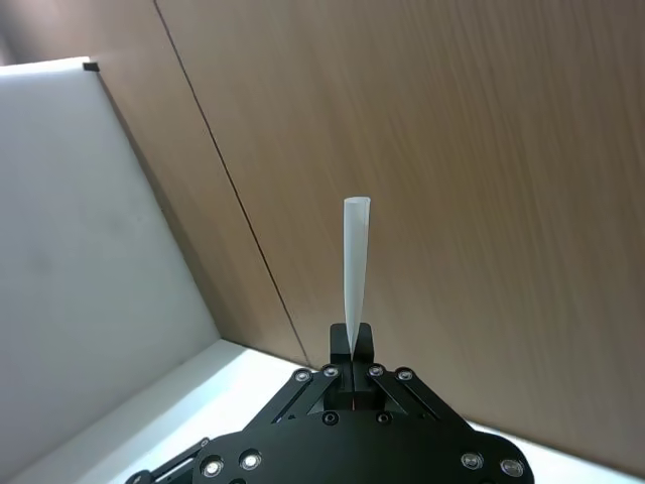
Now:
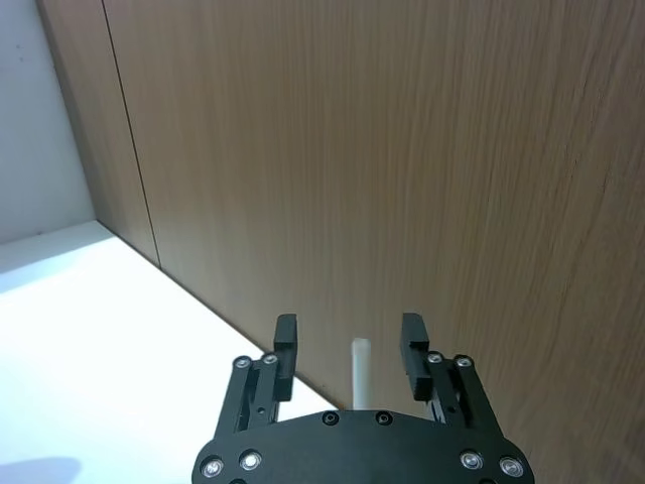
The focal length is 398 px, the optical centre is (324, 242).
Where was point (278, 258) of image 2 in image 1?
[479, 310]
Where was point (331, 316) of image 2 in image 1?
[575, 355]
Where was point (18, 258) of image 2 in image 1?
[170, 396]
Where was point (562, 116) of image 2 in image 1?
out of view
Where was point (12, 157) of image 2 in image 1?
[143, 301]
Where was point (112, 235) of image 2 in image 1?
[244, 348]
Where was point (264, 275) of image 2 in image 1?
[461, 335]
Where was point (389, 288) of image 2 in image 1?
out of view
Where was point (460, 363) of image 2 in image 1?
on the gripper
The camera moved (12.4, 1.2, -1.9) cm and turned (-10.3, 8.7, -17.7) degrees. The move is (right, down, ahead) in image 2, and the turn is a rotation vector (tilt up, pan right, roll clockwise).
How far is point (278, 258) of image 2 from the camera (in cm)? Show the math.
Same point in image 1: (479, 310)
Lens distortion: small
Corrected for the turn = (479, 310) rotated by (10.3, -8.7, 17.7) degrees = (396, 269)
Disparity in x = 396 − 278 = 118 px
Pixels from centre = 396 − 324 = 72 px
Depth = (focal length × move right − pixels from centre × move ahead) ÷ disparity = (398 × 12.4 − 72 × (-1.9)) ÷ 118 = (4935.2 − (-136.8)) ÷ 118 = 5072 ÷ 118 = 43.0 cm
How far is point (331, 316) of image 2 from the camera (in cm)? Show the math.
Same point in image 1: (575, 355)
Lens distortion: small
Corrected for the turn = (575, 355) rotated by (10.3, -8.7, 17.7) degrees = (460, 330)
Disparity in x = 460 − 331 = 129 px
Pixels from centre = 460 − 324 = 136 px
Depth = (focal length × move right − pixels from centre × move ahead) ÷ disparity = (398 × 12.4 − 136 × (-1.9)) ÷ 129 = (4935.2 − (-258.4)) ÷ 129 = 5193.6 ÷ 129 = 40.3 cm
